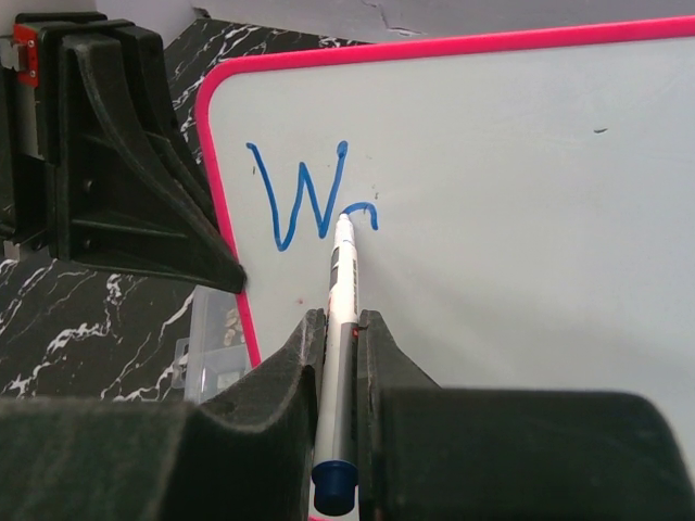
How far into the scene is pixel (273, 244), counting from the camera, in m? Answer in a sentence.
Pixel (273, 244) appears at a camera distance of 0.215 metres.
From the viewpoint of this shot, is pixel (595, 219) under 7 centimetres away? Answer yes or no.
No
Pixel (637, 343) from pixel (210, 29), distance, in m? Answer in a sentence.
The 3D distance between pixel (637, 343) and pixel (210, 29) comes to 0.750 metres.
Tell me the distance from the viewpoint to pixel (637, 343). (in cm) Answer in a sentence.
The distance between the lens and pixel (637, 343) is 18.3 centimetres.
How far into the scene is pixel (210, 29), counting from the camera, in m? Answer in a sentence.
From the lens, pixel (210, 29) is about 0.735 metres away.
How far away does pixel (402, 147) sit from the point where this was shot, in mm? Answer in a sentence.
The camera sees pixel (402, 147) at a depth of 179 millimetres.
